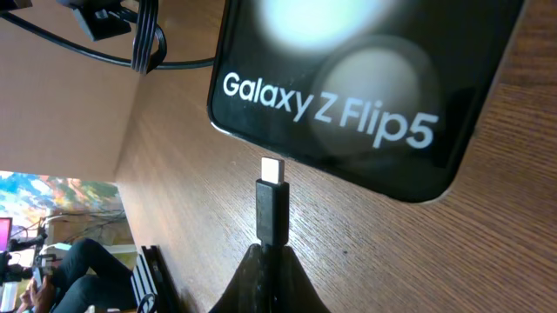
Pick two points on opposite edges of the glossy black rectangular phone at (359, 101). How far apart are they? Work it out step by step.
Real size ~ 6.7 cm
Edges: (209, 101), (485, 101)
Size in the image = 485 - 209 = 276 px
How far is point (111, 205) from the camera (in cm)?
202.4
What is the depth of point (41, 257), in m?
1.52
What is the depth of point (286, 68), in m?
0.07
